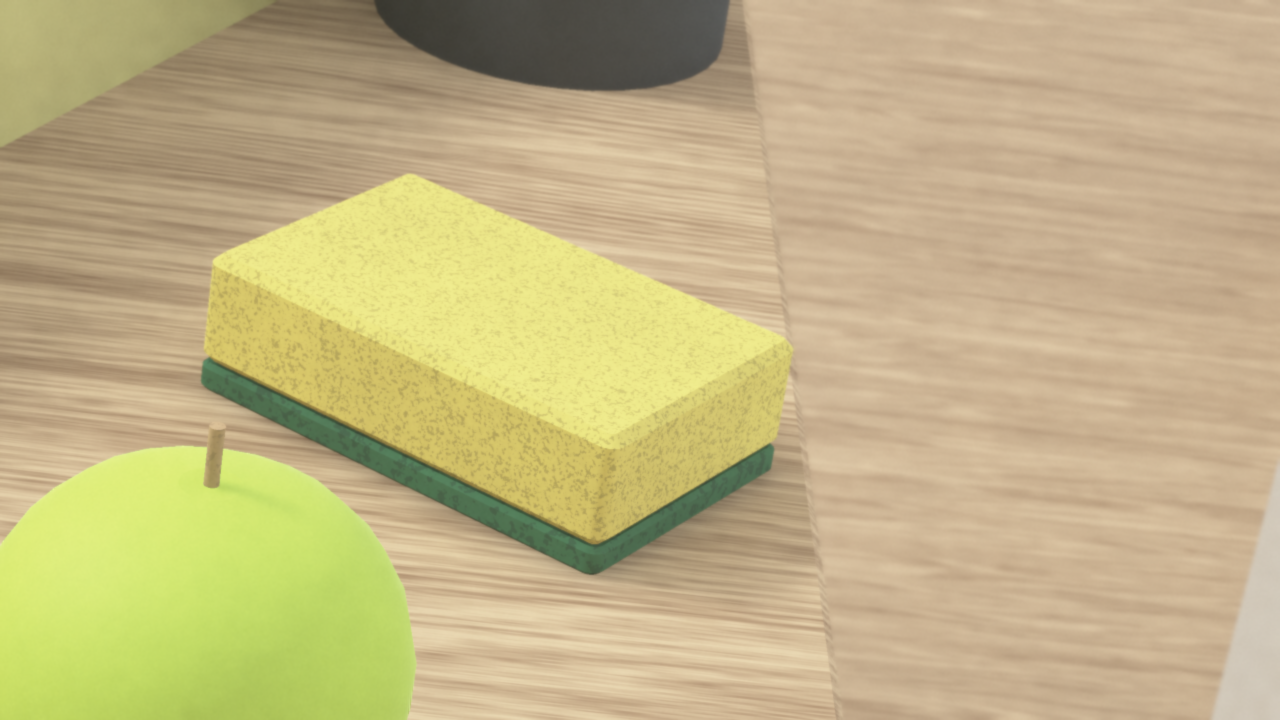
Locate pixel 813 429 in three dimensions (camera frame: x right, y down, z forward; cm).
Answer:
(11.1, 4.5, 232.1)

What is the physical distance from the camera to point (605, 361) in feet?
2.227

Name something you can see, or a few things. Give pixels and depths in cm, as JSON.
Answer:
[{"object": "sponge", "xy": [496, 369], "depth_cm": 66.9}]

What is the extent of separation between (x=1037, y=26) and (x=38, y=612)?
2.541m

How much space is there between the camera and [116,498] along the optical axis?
1.783ft

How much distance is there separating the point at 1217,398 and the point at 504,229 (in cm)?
177.4

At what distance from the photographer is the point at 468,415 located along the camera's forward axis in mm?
669

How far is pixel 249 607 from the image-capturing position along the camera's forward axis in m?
0.532

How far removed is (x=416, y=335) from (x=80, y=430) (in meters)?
0.067

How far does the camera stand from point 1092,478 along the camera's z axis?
2317 mm

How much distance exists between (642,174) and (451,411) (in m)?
0.170

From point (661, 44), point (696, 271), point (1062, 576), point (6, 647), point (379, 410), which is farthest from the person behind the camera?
point (1062, 576)

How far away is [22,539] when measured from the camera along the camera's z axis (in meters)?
0.547

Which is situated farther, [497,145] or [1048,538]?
[1048,538]

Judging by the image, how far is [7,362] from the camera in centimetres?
70.5

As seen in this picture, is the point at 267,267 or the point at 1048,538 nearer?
the point at 267,267

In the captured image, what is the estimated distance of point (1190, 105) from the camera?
9.560ft

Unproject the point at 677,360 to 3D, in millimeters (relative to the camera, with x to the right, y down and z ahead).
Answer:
(7, 0, 683)
